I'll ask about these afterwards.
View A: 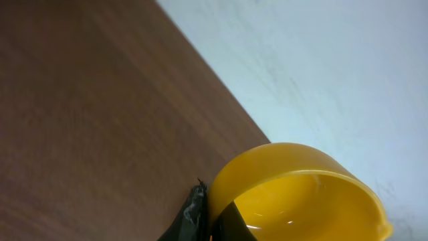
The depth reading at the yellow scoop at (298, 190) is 114 mm.
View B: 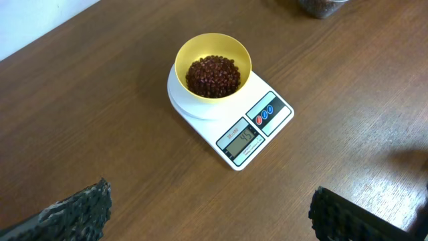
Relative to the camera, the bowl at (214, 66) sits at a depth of 380 mm.
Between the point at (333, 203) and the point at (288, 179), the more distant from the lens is the point at (288, 179).
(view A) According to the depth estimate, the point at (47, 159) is 278 mm from the camera.
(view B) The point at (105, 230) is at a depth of 337 mm.
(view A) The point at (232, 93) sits 519 mm from the camera.
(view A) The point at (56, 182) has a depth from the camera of 277 mm.
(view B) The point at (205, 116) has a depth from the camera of 364 mm.
